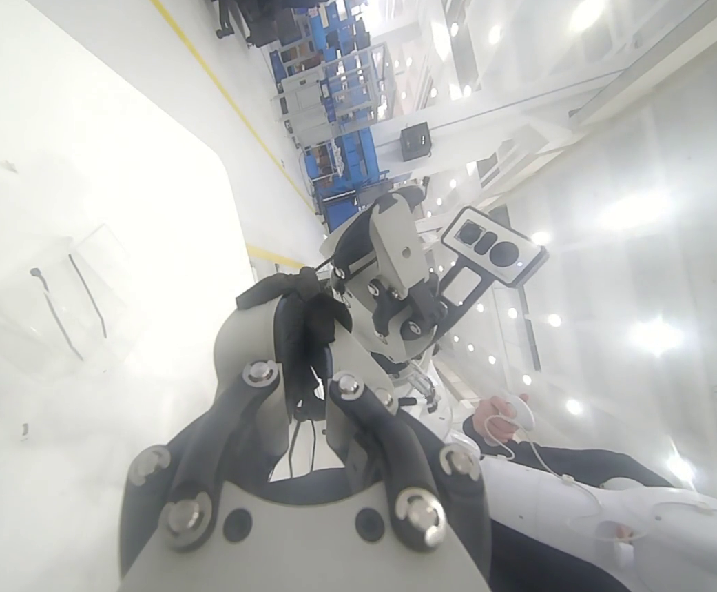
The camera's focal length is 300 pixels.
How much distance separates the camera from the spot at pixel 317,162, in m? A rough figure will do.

Approximately 5.43 m.

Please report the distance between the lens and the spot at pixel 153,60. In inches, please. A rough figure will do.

Approximately 67 in.

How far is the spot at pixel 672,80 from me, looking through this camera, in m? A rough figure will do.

Approximately 3.94 m.

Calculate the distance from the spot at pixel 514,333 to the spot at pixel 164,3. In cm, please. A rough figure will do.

Approximately 661 cm.

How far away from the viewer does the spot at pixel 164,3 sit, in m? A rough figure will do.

Approximately 1.92 m.

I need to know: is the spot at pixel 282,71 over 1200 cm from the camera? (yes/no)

No.

